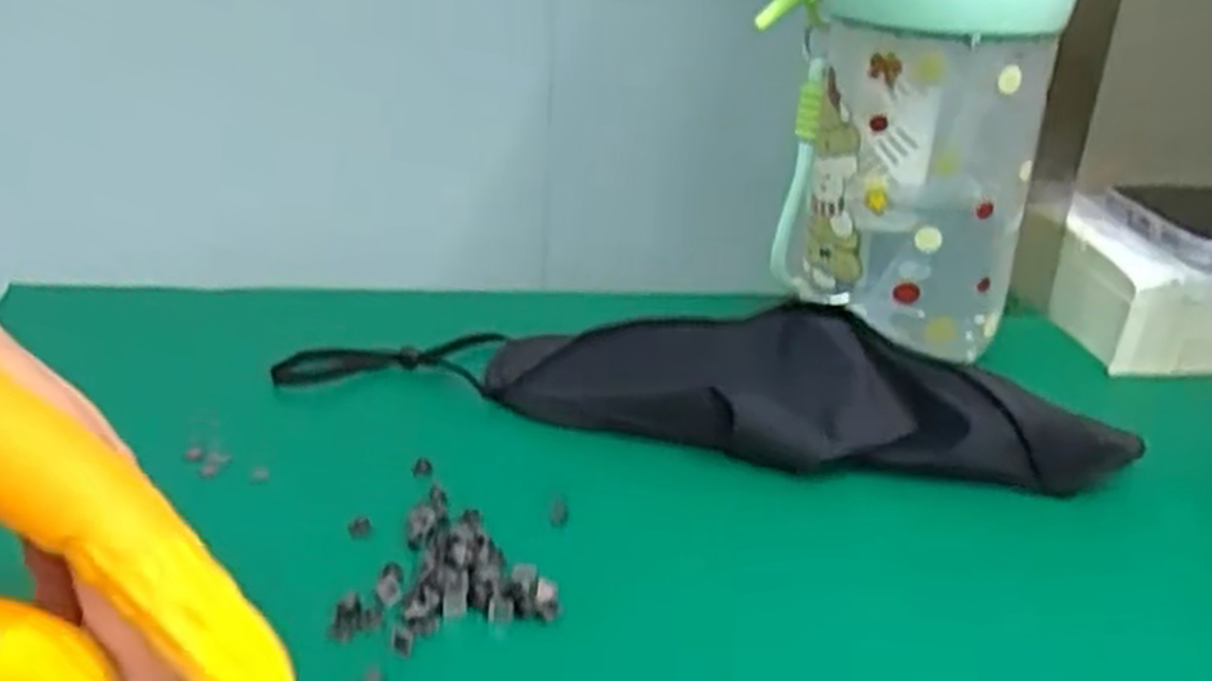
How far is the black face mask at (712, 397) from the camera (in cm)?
37.2
